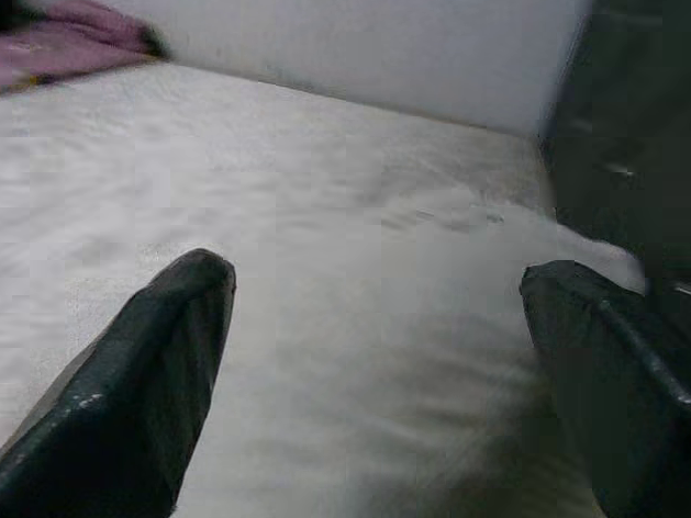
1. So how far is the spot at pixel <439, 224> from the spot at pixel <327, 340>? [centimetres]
Approximately 21.4 centimetres.
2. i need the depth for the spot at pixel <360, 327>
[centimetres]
Approximately 31.4 centimetres.
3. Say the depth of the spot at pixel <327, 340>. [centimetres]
Approximately 30.1 centimetres.
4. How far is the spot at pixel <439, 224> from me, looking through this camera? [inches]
Approximately 18.2 inches.
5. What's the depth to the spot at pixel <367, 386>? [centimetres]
Approximately 28.2 centimetres.
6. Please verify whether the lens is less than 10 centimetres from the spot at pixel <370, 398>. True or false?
False.
